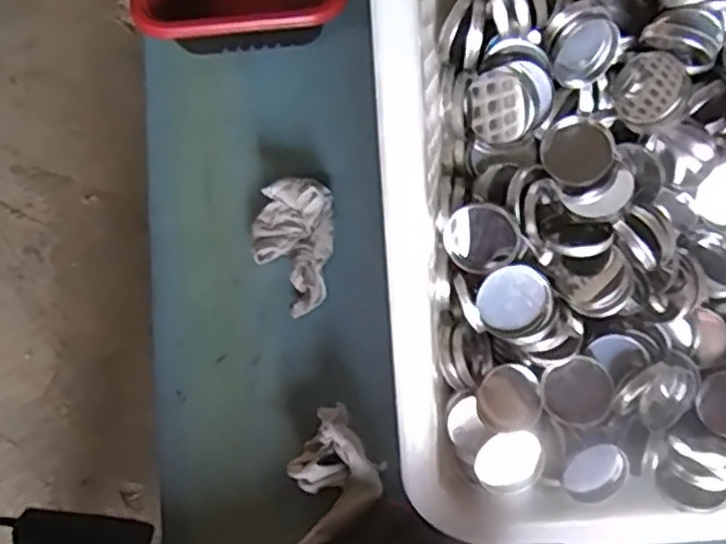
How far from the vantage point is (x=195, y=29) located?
50.7 centimetres

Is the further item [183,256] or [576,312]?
[183,256]

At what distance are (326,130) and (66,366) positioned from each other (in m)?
0.806

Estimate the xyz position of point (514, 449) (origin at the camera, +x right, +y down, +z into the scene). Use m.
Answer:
(0.076, 0.089, 0.369)

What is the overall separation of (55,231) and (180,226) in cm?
85.5

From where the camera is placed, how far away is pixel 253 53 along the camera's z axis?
0.561 meters

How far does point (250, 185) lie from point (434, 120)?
0.194 m

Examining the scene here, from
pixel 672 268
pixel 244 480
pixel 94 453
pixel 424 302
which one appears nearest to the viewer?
pixel 424 302

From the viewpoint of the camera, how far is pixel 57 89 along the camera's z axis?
1392 mm

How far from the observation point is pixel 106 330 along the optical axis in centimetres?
117.8

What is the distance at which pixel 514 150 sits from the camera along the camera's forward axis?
0.362m

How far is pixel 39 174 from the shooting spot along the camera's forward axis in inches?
51.75

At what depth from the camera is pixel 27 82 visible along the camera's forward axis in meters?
1.382

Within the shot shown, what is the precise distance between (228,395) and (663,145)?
0.289 m

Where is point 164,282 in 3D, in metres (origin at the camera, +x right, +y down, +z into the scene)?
(-0.133, 0.007, 0.496)

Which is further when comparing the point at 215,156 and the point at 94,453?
the point at 94,453

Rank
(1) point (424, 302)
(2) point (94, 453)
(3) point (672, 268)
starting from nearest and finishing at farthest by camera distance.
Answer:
(1) point (424, 302) < (3) point (672, 268) < (2) point (94, 453)

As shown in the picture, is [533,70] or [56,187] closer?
[533,70]

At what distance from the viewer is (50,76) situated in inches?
55.01

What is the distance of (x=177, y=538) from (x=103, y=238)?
908 millimetres

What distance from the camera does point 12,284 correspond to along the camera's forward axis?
4.025 feet

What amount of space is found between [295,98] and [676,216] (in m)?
0.291

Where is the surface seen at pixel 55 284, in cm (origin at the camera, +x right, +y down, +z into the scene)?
(-50.7, 2.1, 122.2)
